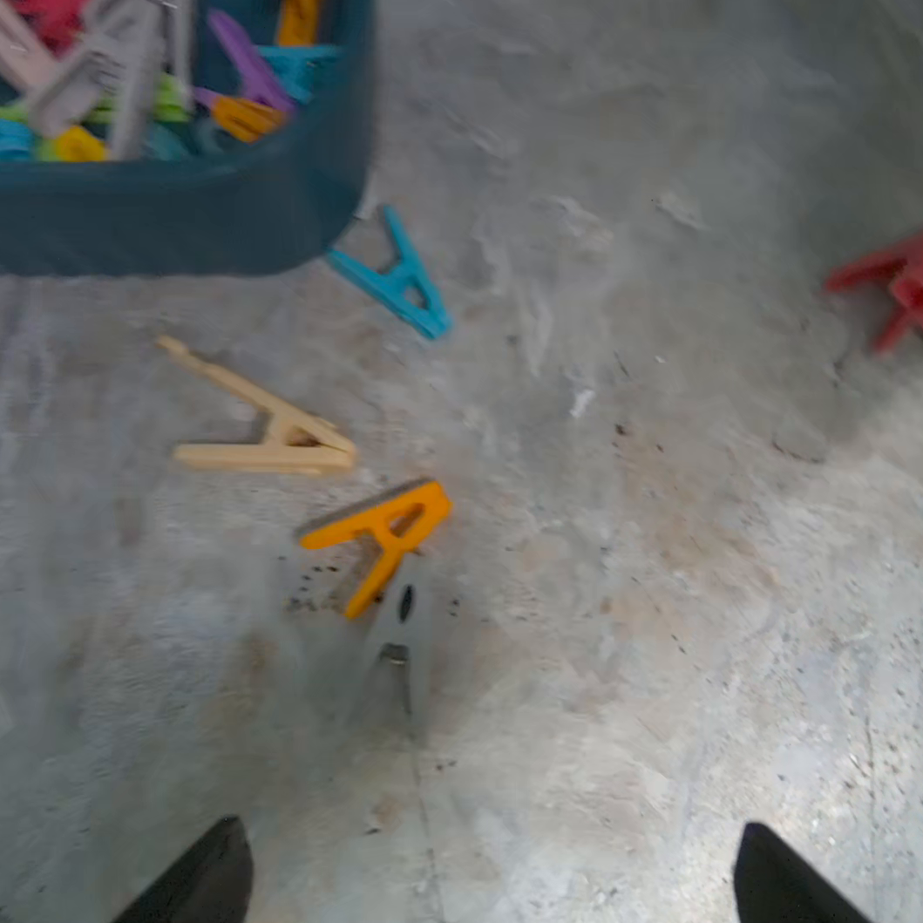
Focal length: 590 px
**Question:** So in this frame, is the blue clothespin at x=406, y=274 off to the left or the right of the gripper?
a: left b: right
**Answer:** a

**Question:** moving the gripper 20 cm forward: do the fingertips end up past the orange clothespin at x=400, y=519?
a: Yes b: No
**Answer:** a

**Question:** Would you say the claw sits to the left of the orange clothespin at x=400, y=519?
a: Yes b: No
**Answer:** b

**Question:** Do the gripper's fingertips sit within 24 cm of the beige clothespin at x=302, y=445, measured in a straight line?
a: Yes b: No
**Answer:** a

